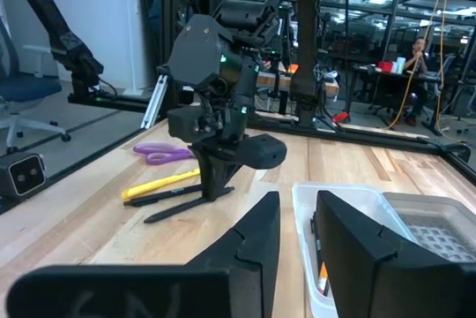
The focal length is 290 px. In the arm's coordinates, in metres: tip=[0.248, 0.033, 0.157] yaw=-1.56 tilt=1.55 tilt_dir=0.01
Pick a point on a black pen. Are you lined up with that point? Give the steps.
Black pen: at (140, 201)
Going straight down, the gripper lands: below the image
Error right in the image: about -0.185 m
Error up in the image: about 0.245 m
Image right, in the arm's axes = (cos(yaw), sin(yaw)) = (cos(-1.56), sin(-1.56)) = (0.011, -1.000)
Image up, in the arm's axes = (-sin(yaw), cos(yaw)) = (1.000, 0.011)
Move = error right * image right + error up * image up = -0.185 * (0.011, -1.000) + 0.245 * (1.000, 0.011) = (0.243, 0.188) m
Goal = tip + move = (0.248, 0.033) + (0.243, 0.188) = (0.491, 0.221) m
Distance to move = sqrt(0.243^2 + 0.188^2) = 0.307 m
Lined up (within 0.02 m)? 0.307 >= 0.02, so no
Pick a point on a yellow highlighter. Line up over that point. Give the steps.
Yellow highlighter: at (152, 185)
Going straight down, the gripper lands: below the image
Error right in the image: about -0.187 m
Error up in the image: about 0.287 m
Image right, in the arm's axes = (cos(yaw), sin(yaw)) = (cos(-1.56), sin(-1.56)) = (0.011, -1.000)
Image up, in the arm's axes = (-sin(yaw), cos(yaw)) = (1.000, 0.011)
Move = error right * image right + error up * image up = -0.187 * (0.011, -1.000) + 0.287 * (1.000, 0.011) = (0.285, 0.190) m
Goal = tip + move = (0.248, 0.033) + (0.285, 0.190) = (0.533, 0.223) m
Distance to move = sqrt(0.285^2 + 0.190^2) = 0.343 m
Already lined up (within 0.02 m)? 0.343 >= 0.02, so no
